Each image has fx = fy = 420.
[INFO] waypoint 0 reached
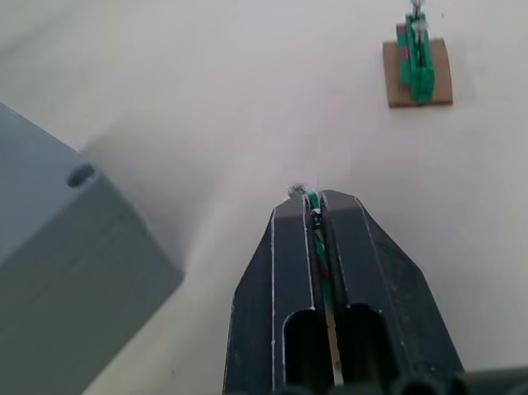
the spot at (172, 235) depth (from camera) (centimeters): 15.5
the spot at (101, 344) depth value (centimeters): 12.9
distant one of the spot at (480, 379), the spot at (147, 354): spot at (147, 354)
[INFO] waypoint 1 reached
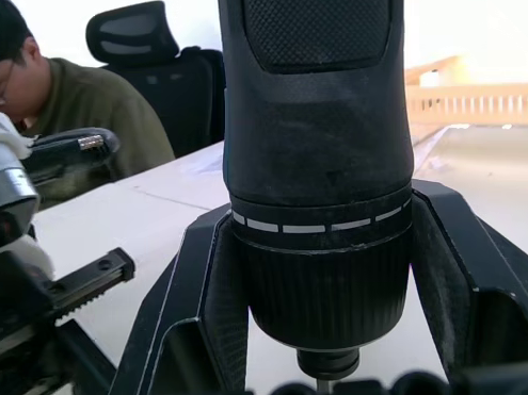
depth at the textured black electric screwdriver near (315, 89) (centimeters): 6.8
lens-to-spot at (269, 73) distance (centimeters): 6.9
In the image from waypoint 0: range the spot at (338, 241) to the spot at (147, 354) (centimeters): 8.2
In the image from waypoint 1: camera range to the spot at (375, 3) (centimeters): 6.6
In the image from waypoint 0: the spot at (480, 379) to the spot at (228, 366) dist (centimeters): 3.5
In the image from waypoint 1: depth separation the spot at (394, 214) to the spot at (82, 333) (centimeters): 7.5
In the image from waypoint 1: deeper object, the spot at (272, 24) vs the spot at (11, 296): spot at (11, 296)
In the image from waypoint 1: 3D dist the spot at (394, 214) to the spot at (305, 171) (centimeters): 1.9
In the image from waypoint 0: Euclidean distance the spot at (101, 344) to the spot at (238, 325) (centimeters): 8.0
